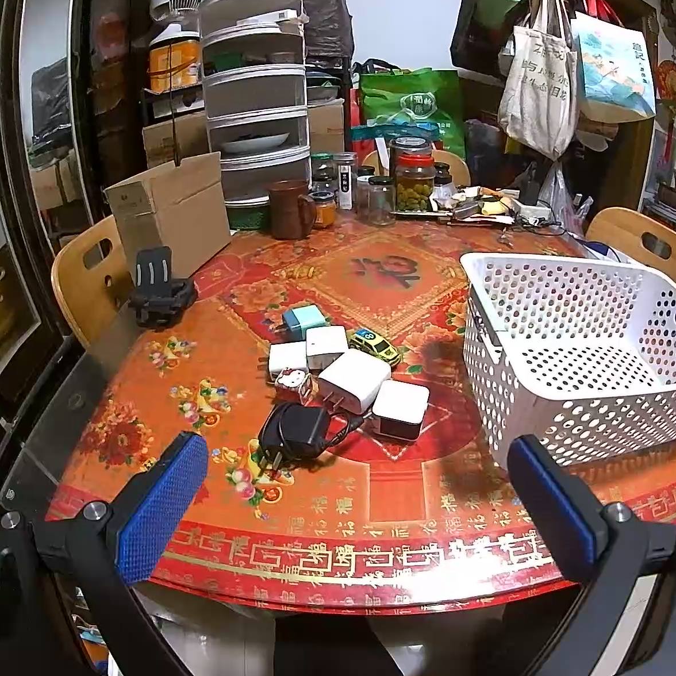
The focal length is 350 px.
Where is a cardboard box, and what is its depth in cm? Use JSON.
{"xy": [171, 204], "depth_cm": 50.6}
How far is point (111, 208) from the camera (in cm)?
47.6
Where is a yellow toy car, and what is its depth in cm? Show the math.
Position in the image: (365, 340)
Opposite edges: (349, 332), (401, 359)
Size in pixels = sqrt((401 - 349)^2 + (359 - 332)^2) = 59 px
Real size ≈ 6.8 cm
Distance = focal length * real size / size in pixels = 350 * 6.8 / 59 = 40.3 cm
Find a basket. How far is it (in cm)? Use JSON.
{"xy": [595, 357], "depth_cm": 37.9}
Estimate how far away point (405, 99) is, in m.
1.076
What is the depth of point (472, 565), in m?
0.220
